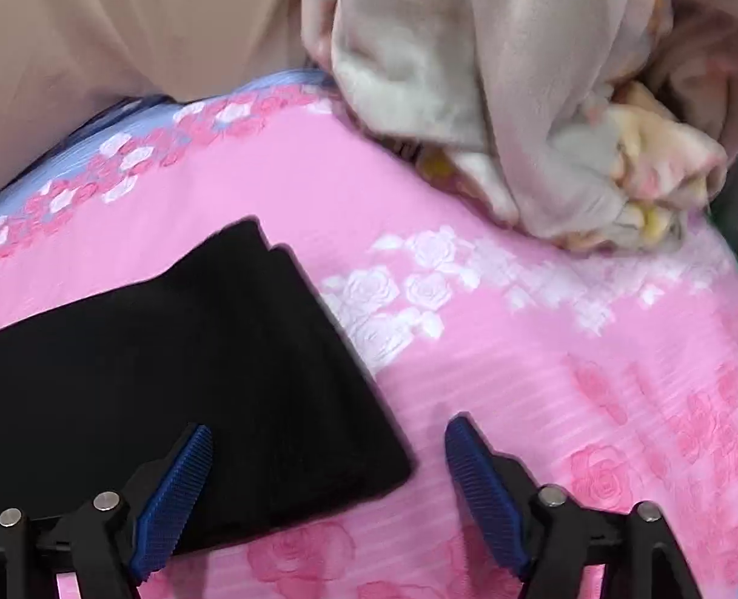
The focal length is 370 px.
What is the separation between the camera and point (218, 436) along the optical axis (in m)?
0.108

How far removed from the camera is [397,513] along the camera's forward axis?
0.100 meters

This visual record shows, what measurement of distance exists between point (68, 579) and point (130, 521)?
0.086 meters

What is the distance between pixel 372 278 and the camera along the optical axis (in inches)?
6.36

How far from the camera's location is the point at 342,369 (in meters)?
0.125

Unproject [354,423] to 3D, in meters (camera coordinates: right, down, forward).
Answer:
(-0.004, 0.039, 0.115)

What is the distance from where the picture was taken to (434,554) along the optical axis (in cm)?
9.0

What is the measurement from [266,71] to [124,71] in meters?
0.158

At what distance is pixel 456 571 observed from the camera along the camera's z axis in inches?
3.39

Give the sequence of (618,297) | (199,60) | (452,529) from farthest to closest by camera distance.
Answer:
(199,60), (618,297), (452,529)

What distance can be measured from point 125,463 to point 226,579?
5.2 centimetres

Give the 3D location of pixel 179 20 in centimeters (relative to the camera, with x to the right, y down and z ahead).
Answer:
(-17.0, -27.7, 25.1)

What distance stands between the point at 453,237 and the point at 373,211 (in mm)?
43

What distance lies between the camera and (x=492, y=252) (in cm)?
18.4

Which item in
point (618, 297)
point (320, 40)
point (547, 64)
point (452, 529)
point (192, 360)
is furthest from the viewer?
point (320, 40)

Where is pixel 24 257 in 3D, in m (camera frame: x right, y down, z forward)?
(-0.291, -0.044, 0.217)

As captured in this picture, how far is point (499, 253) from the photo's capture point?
0.188 m

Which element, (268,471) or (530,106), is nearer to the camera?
(268,471)

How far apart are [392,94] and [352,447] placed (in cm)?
21.6

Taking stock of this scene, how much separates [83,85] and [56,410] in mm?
375

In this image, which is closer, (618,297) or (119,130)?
(618,297)

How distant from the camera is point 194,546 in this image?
9.1 cm
